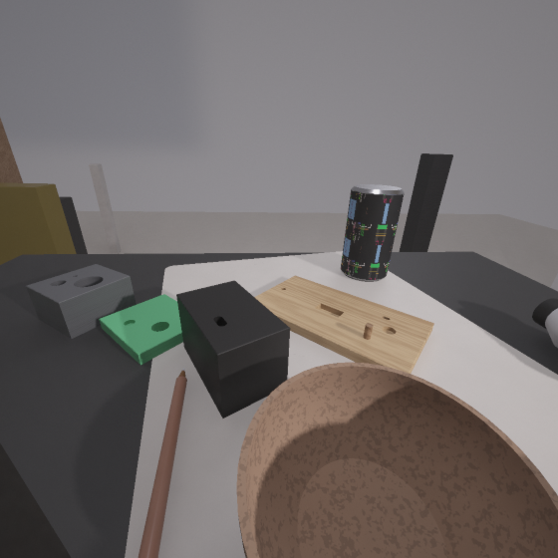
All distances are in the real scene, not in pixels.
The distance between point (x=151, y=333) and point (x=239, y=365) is 11.6 centimetres.
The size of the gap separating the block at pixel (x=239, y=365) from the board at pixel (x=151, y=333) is 0.7 centimetres.
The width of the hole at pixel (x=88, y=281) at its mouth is 2.5 centimetres.
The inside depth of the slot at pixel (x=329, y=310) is 0.6 centimetres.
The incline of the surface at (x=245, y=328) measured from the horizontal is 0°.
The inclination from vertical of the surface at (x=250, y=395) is 0°.
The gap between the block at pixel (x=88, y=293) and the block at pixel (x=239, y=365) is 9.7 centimetres.
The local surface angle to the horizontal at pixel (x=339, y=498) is 0°.
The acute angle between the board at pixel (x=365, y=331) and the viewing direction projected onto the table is 52°.
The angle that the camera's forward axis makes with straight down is 65°.
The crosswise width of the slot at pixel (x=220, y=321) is 0.7 centimetres.
